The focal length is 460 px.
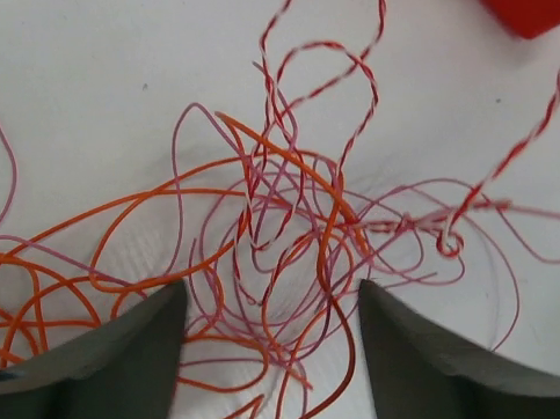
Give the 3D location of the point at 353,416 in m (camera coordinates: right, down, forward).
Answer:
(0.033, 0.097, 0.207)

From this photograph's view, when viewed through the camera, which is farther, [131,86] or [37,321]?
[131,86]

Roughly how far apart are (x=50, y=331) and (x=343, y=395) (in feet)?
0.428

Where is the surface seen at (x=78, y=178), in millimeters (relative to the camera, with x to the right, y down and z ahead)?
(-83, -12, 181)

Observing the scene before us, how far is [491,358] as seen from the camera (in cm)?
8.2

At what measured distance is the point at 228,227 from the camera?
0.202 metres

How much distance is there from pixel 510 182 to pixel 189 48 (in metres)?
0.202

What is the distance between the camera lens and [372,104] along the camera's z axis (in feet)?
0.813

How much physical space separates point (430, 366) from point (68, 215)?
150 mm

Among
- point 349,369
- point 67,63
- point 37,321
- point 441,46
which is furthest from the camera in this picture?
point 441,46

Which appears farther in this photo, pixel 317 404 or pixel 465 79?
pixel 465 79

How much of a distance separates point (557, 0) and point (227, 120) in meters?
0.206

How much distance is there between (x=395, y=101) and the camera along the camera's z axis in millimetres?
255

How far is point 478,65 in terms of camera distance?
28.9 cm

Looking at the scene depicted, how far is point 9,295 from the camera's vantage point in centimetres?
16.3

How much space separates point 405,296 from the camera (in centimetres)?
23.0

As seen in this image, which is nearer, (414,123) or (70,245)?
(70,245)

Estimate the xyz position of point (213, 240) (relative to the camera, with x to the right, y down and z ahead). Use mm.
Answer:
(-30, 14, 198)

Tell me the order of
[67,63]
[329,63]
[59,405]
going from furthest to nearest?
1. [329,63]
2. [67,63]
3. [59,405]

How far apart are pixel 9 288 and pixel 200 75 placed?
0.121m

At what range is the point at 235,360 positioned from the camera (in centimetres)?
19.1

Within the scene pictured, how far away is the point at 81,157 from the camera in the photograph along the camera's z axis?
0.183 metres

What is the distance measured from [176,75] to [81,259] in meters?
0.092
